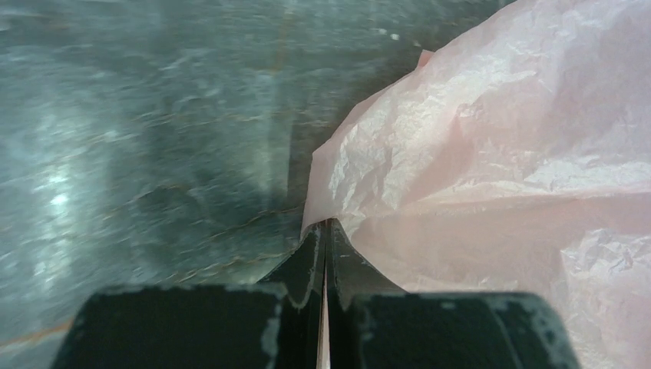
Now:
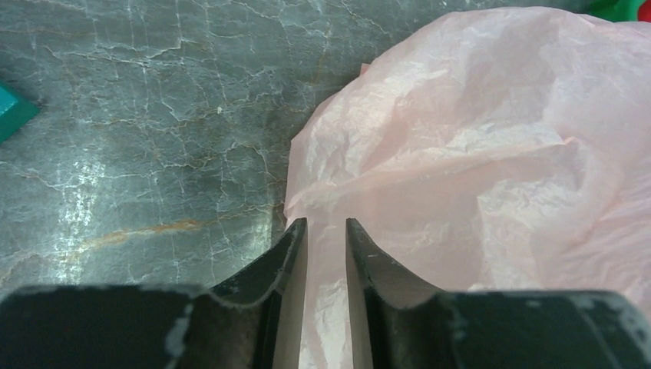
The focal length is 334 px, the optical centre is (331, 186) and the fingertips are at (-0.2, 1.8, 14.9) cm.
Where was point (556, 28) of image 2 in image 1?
out of view
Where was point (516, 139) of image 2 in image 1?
[624, 180]
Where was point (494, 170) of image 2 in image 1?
[585, 214]
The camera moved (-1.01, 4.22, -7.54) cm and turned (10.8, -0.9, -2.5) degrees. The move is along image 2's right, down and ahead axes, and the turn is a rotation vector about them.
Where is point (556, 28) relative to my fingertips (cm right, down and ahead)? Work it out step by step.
Match in image 1: out of view, so can't triangulate
Depth ≈ 17.9 cm
Right of the camera = (x - centre x) * depth / focal length = (556 - 331) * 17.9 / 334 = 12.1 cm
Down from the camera = (y - centre y) * depth / focal length = (28 - 186) * 17.9 / 334 = -8.5 cm
Offset = (right, down, depth) - fingertips = (12.1, -8.5, 17.9) - (-0.2, 1.8, 14.9) = (12.3, -10.3, 3.0) cm
Between the fingers? no
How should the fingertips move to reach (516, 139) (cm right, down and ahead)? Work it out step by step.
Match in image 1: (624, 180)
Lens distortion: small
Corrected for the turn = (624, 180) rotated by (-10.8, 0.9, 2.5) degrees = (638, 257)
Parallax in x = 638 - 516 = 122 px
Pixels from centre = 638 - 331 = 307 px
Depth = (focal length * move right - pixels from centre * move ahead) / parallax = (334 * (-1.01) - 307 * (-7.54)) / 122 = (-337.34 - (-2314.78)) / 122 = 1977.44 / 122 = 16.2 cm
Right of the camera = (x - centre x) * depth / focal length = (516 - 331) * 16.2 / 334 = 9.0 cm
Down from the camera = (y - centre y) * depth / focal length = (139 - 186) * 16.2 / 334 = -2.3 cm
Offset = (right, down, depth) - fingertips = (9.0, -2.3, 16.2) - (-0.2, 1.8, 14.9) = (9.2, -4.1, 1.3) cm
Between the fingers? no
